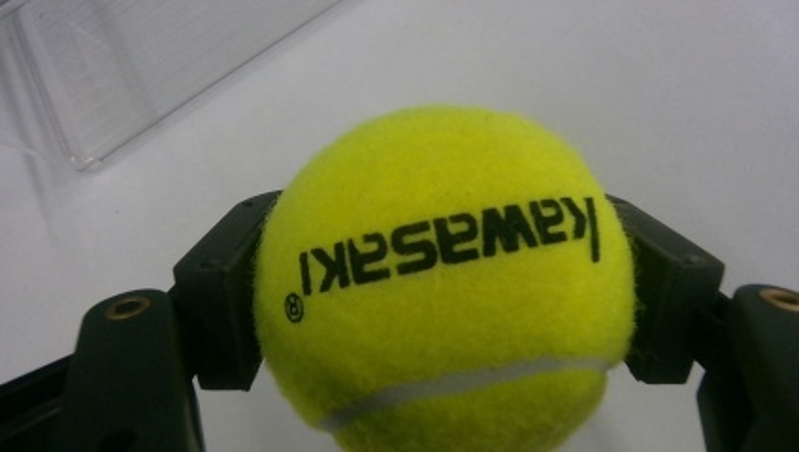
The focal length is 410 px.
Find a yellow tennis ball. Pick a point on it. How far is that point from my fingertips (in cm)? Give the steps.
Where the fingertips would meet: at (431, 249), depth ≈ 11.2 cm
Yellow tennis ball: at (445, 296), depth ≈ 5.8 cm
Forward = object depth − fingertip depth = 5.8 − 11.2 = -5.4 cm
Right of the fingertips ≈ -0.2 cm
Down from the fingertips ≈ 0.4 cm
Straight-line distance = √(forward² + right² + down²) = √((-5.4)² + (-0.2)² + 0.4²) = 5.4 cm
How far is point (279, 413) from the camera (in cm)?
16.1
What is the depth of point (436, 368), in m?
0.058
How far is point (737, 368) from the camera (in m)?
0.063
